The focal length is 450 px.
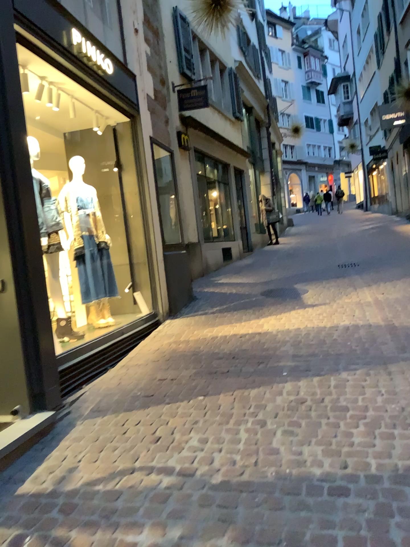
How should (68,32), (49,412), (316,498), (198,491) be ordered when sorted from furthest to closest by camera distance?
(68,32) > (49,412) > (198,491) > (316,498)

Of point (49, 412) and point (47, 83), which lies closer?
point (49, 412)

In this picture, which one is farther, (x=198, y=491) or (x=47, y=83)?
(x=47, y=83)

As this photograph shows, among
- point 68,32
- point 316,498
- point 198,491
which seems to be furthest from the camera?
point 68,32

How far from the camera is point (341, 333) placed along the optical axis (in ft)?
14.2

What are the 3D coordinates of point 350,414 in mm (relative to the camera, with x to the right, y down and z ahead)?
(874, 878, 2709)

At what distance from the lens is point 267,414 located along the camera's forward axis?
2.86m

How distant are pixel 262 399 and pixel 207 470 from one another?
88 centimetres

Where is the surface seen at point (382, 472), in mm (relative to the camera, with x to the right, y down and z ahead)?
(834, 958, 2121)

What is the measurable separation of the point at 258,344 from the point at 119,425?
5.76ft

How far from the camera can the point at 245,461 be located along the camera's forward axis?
2.34 meters

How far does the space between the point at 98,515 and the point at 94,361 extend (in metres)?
2.08

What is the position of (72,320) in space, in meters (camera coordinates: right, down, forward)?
(-1.24, 0.50, 4.27)

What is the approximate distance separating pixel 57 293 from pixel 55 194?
1062 millimetres

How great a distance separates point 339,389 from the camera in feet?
10.1

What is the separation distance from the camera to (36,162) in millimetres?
3951

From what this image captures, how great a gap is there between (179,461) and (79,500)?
53 cm

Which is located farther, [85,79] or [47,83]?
[85,79]

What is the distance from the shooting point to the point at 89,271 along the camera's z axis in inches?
196

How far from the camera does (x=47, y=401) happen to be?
10.4 ft

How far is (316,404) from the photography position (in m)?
2.91

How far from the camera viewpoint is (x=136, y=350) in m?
4.45

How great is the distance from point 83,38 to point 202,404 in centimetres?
357
